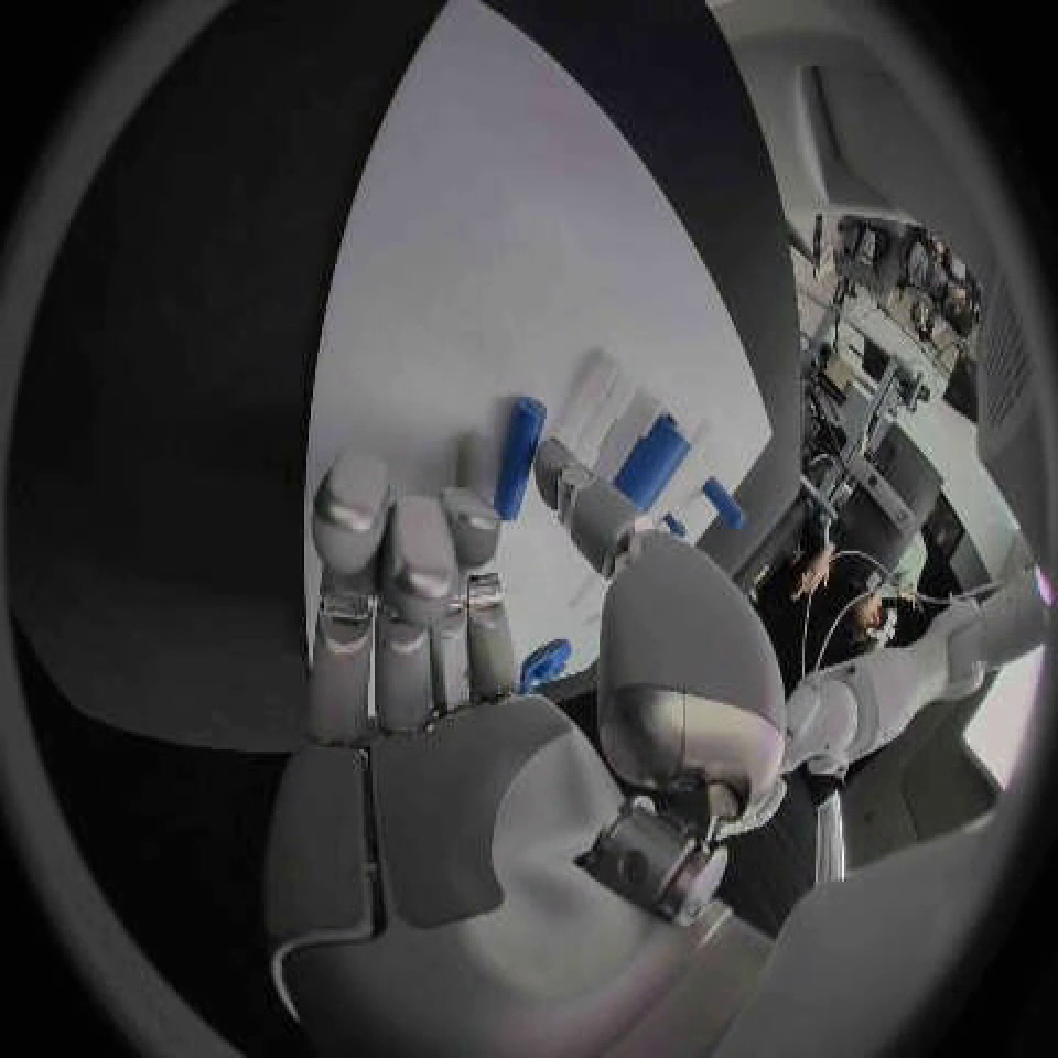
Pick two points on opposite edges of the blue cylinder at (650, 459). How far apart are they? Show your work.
True size ~ 2.6 cm
Edge pixels: (633, 448), (674, 475)
Size in pixels = sqrt((674 - 633)**2 + (475 - 448)**2) = 49 px
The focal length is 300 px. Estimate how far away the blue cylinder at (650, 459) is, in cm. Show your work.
Distance from the camera = focal length * true size / size in pixels = 300 * 2.6 / 49 = 15.9 cm
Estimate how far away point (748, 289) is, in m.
0.133
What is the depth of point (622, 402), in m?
0.151
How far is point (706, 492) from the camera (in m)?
0.235
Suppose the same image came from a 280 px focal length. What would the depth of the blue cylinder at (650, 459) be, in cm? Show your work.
Distance from the camera = focal length * true size / size in pixels = 280 * 2.6 / 49 = 14.9 cm
